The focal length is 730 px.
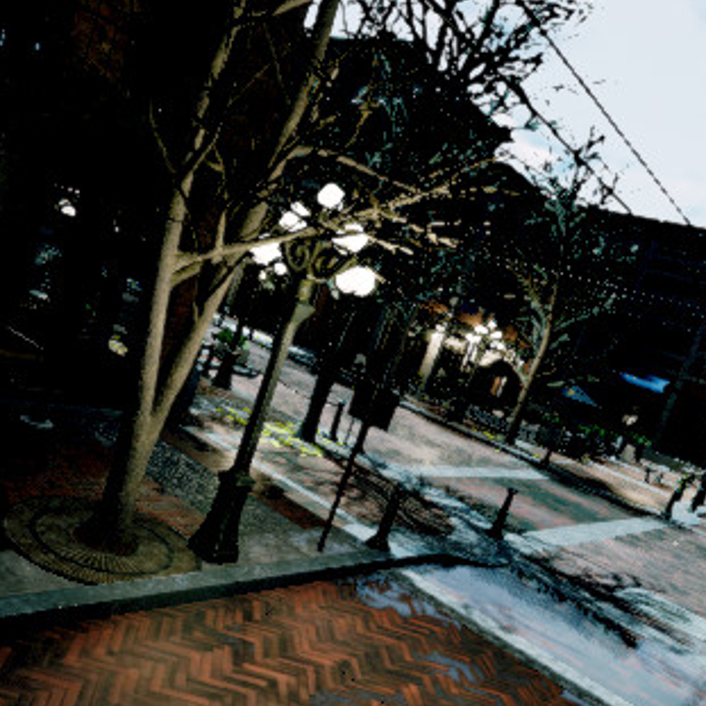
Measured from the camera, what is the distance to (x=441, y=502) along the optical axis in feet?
43.3

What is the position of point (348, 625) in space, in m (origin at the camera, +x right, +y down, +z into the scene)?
(-0.06, 2.65, 6.84)

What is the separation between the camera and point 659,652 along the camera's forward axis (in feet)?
30.8

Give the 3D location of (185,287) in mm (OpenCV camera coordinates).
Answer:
(-2588, -947, 10918)

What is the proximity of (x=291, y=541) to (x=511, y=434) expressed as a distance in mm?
17879

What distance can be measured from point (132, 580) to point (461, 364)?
2807cm

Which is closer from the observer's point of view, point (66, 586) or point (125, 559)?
point (66, 586)

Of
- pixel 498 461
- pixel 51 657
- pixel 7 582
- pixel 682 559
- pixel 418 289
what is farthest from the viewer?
pixel 498 461

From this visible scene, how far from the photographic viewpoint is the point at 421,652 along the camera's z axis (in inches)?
269

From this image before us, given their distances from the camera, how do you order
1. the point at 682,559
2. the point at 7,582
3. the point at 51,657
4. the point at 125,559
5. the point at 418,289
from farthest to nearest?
the point at 682,559, the point at 418,289, the point at 125,559, the point at 7,582, the point at 51,657

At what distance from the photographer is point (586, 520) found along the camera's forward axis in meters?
16.7

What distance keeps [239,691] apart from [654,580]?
10.4 m

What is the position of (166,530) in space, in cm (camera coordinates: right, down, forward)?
(-191, 183, 710)

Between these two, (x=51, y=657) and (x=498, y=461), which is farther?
(x=498, y=461)

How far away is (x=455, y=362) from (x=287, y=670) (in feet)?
91.9

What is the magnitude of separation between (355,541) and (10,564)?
15.0 feet

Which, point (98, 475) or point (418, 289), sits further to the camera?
point (418, 289)

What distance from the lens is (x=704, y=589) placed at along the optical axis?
14049 mm

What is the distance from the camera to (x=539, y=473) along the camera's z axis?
21536 millimetres

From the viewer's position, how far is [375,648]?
658cm

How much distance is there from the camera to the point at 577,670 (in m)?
7.79

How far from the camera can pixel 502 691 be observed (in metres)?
6.67

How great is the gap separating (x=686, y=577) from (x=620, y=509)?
566 centimetres
